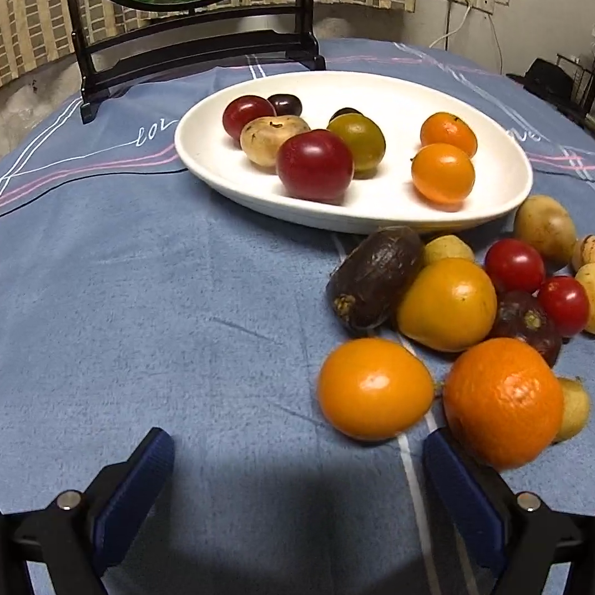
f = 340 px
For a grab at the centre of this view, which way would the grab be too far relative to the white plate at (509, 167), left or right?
left
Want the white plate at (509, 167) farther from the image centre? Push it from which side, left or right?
left
